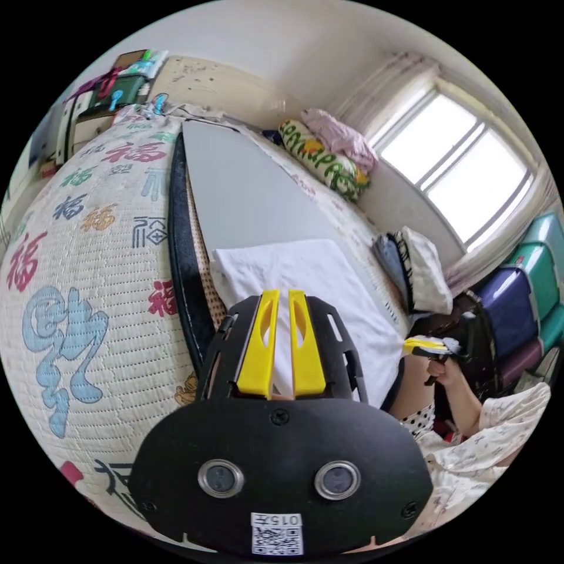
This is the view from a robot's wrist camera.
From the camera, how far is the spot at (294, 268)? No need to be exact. 39 centimetres or so.
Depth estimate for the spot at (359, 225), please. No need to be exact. Looks like 131 centimetres.
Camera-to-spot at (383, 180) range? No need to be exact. Estimated at 169 centimetres.
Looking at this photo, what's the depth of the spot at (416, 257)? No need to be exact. Somewhere near 84 centimetres.
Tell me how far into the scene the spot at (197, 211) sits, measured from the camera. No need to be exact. Somewhere near 35 centimetres.
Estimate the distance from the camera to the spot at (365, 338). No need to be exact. 42 centimetres from the camera.
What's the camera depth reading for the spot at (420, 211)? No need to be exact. About 146 centimetres from the camera.
